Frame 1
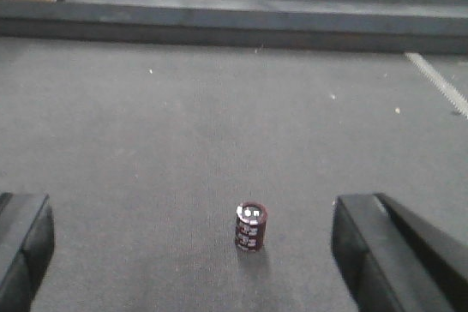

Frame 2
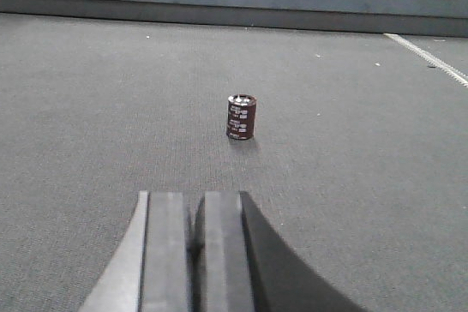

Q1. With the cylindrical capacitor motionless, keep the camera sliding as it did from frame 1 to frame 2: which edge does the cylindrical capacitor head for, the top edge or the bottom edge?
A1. The top edge

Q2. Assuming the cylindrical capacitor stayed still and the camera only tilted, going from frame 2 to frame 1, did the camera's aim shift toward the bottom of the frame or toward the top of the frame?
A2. Toward the top of the frame

